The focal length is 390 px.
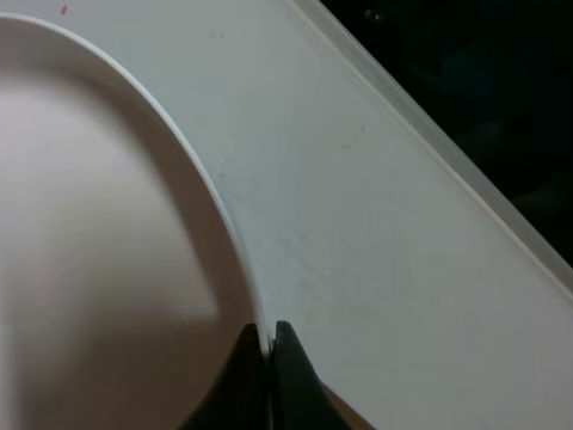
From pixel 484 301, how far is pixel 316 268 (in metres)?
0.224

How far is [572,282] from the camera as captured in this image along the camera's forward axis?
0.535 m

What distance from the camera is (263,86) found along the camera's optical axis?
457 millimetres

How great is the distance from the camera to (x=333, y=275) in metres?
0.544

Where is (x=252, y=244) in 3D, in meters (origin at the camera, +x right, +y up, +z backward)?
(-0.048, -0.041, -0.542)

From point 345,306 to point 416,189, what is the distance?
7.67 inches

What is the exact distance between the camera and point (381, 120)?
0.458 meters

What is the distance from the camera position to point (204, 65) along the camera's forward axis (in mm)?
453

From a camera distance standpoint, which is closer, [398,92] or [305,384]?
[305,384]

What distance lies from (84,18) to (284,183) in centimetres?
31.5

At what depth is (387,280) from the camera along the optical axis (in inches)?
21.08

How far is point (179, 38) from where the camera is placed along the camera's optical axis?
0.445 meters

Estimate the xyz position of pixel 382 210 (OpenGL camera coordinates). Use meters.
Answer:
(0.121, 0.005, -0.499)

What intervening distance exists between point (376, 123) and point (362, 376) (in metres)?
0.389

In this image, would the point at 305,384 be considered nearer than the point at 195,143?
Yes

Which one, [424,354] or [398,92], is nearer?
[398,92]

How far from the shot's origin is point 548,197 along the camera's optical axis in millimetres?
499

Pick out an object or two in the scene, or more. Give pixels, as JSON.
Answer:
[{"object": "plate", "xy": [63, 240]}]
